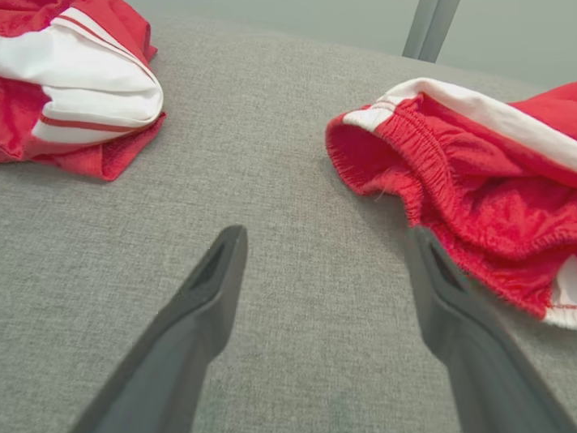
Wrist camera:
From this vantage point, how far off is the surface at (x=57, y=314)? I need it in m.
0.158 m
In this image, which is closer: the shorts seen at (x=549, y=180) or the surface at (x=61, y=242)?
The surface at (x=61, y=242)
Which of the two, the surface at (x=363, y=383) or the surface at (x=543, y=228), is further from the camera?
The surface at (x=543, y=228)
Is the surface at (x=204, y=238) further back in the scene than the surface at (x=169, y=111)?
No
